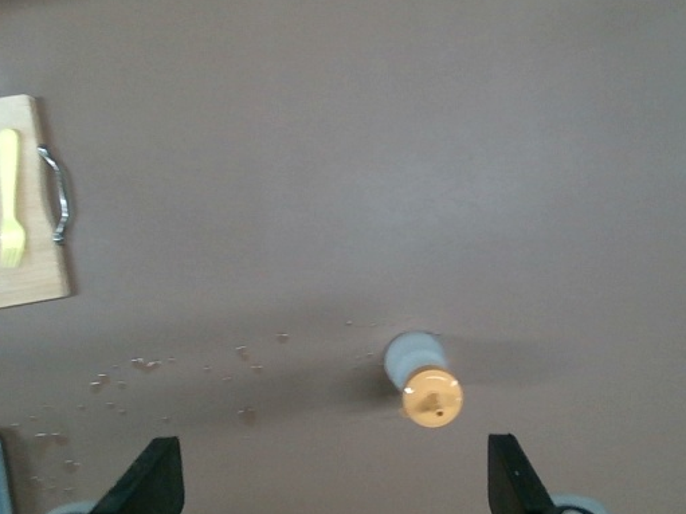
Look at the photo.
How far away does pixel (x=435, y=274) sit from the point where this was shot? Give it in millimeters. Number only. 622
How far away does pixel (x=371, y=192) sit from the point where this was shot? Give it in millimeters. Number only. 622
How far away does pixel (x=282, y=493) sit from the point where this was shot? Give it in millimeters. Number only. 632
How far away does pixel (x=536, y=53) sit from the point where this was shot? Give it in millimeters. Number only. 610
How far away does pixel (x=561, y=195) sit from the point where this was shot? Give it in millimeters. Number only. 613
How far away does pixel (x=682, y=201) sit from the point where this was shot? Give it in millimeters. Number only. 607
